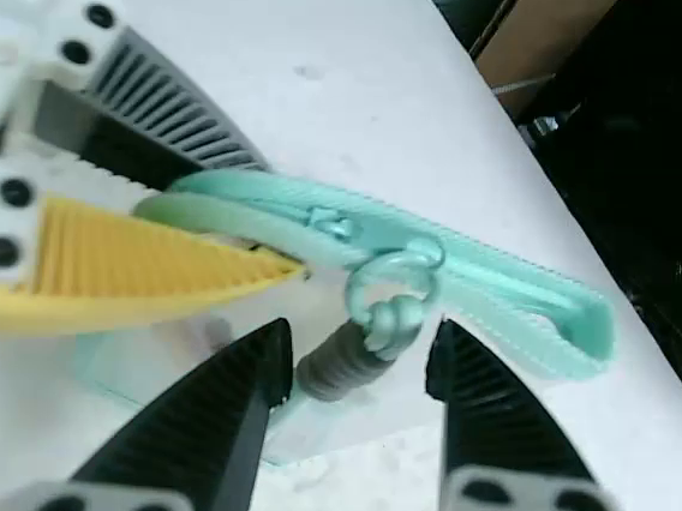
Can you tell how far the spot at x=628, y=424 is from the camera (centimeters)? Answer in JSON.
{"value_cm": 45}
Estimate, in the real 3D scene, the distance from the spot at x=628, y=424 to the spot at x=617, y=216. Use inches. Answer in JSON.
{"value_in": 11}
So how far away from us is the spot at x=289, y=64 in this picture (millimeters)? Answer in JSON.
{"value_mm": 458}
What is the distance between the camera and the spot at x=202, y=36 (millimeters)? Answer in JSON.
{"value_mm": 428}
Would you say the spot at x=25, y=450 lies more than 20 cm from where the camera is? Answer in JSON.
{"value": true}
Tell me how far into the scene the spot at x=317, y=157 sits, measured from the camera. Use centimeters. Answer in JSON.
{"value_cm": 43}
